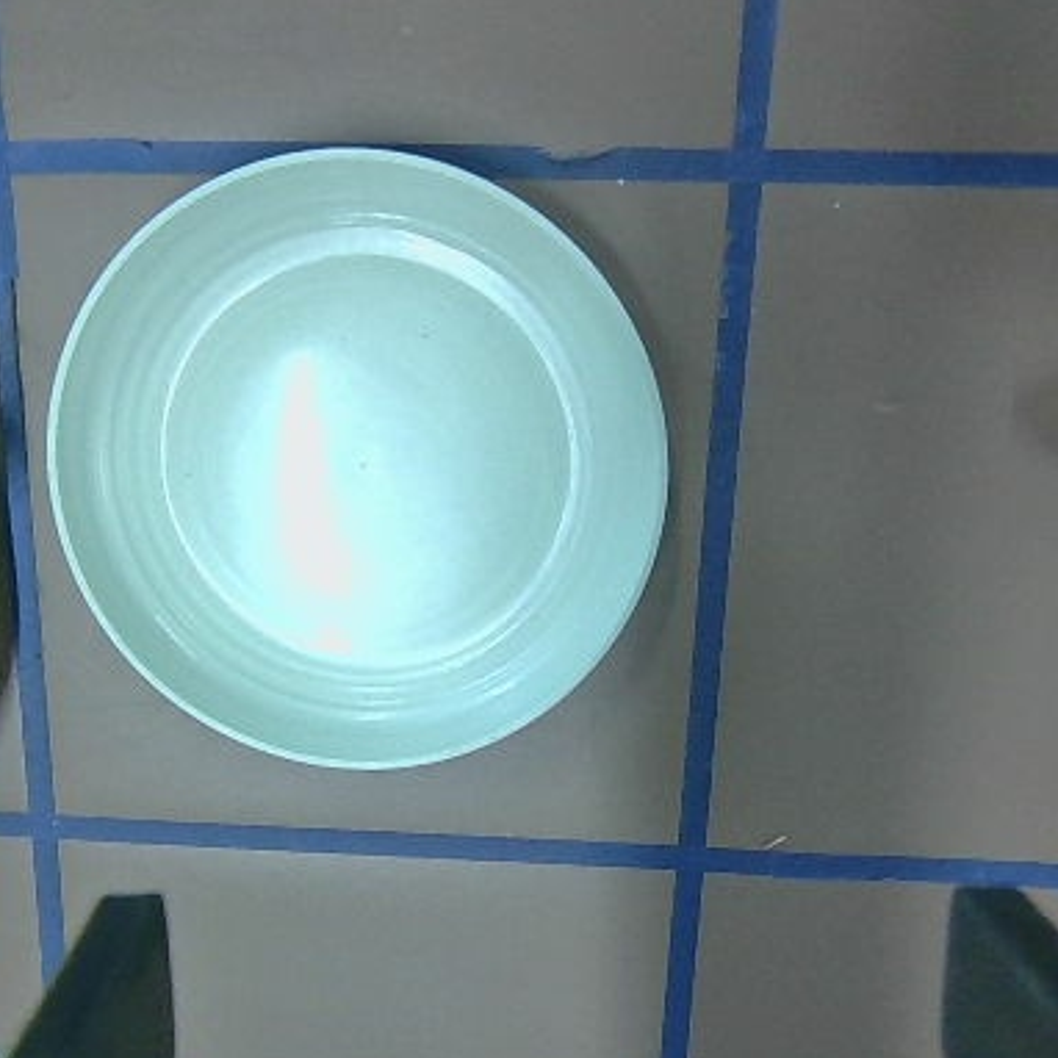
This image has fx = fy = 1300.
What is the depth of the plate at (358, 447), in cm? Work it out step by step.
Real span ≈ 19.7 cm
Edges: (357, 150), (357, 768)
Span in the image = 768 − 150 = 618 px
Distance = focal length × real span ÷ span in the image = 1300 × 19.7 ÷ 618 = 41.4 cm
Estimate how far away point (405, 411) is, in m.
0.422
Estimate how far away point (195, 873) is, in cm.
48.1
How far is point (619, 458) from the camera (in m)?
0.411
